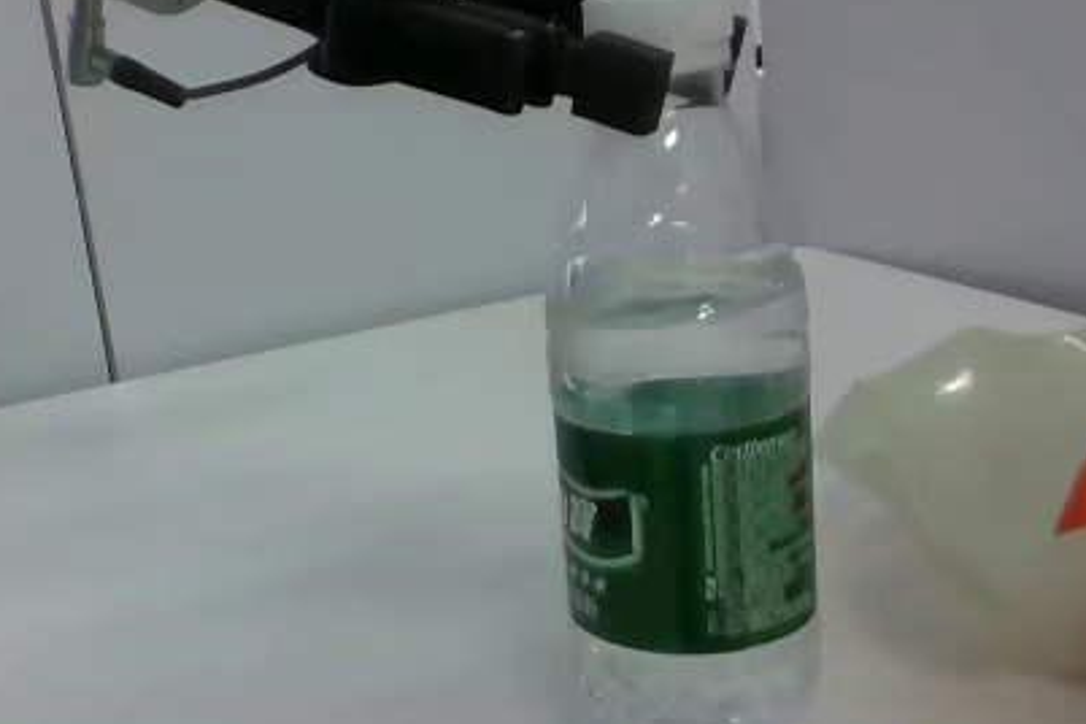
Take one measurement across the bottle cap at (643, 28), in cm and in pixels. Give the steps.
Real span: about 3.1 cm
Endpoints: (584, 28), (730, 28)
Span in pixels = 730 - 584 = 146 px
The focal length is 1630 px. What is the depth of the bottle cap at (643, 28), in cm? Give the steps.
Distance = focal length * real span / span in pixels = 1630 * 3.1 / 146 = 34.6 cm
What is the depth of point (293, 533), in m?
0.62
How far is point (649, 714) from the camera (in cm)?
39.3
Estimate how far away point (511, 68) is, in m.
0.36
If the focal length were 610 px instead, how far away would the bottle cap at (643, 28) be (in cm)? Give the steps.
Distance = focal length * real span / span in pixels = 610 * 3.1 / 146 = 13.0 cm
